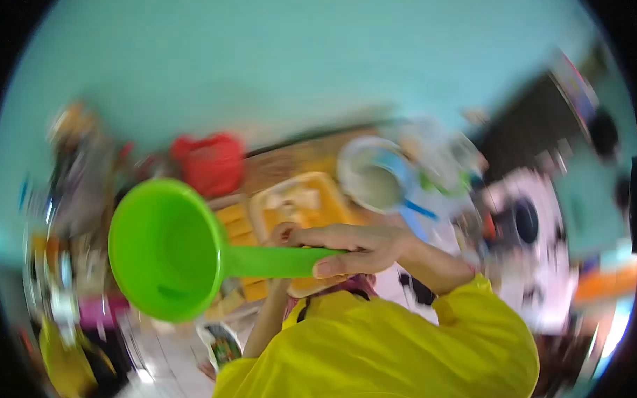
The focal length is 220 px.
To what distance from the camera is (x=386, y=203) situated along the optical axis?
60.4 centimetres

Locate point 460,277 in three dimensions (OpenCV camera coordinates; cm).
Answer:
(22.1, 12.0, 26.4)

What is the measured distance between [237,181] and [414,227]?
58.2cm

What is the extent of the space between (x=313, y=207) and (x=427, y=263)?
40.8 centimetres

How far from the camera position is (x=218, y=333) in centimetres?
70.4

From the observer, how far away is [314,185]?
2.071 ft

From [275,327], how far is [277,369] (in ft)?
0.613

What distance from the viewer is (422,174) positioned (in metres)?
0.693

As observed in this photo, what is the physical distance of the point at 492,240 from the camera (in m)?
1.230

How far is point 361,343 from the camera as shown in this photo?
20.1 cm

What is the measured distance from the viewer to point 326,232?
198 millimetres

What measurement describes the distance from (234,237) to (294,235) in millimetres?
479

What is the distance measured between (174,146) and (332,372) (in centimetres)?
63.4

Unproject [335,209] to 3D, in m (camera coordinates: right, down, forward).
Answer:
(0.049, 0.029, 0.622)

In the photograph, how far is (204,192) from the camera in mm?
607

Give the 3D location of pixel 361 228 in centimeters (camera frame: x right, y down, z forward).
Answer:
(4.0, 2.7, 19.8)

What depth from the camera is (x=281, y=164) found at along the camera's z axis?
29.56 inches
